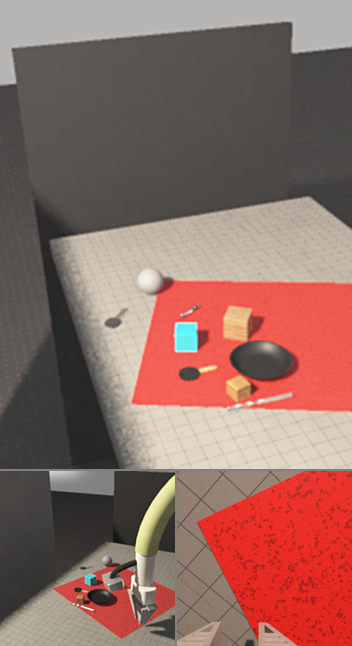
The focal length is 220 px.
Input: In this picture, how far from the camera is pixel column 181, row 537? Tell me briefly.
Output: Close to 13.2 cm.
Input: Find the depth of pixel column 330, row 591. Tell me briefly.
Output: Roughly 14.4 cm.
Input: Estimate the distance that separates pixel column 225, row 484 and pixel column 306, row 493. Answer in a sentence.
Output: They're about 4.7 cm apart.
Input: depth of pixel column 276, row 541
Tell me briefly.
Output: Approximately 13.4 cm.
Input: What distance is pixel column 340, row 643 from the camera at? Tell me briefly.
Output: Roughly 15.3 cm.
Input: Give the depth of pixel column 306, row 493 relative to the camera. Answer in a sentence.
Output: Pixel column 306, row 493 sits about 12.9 cm away.
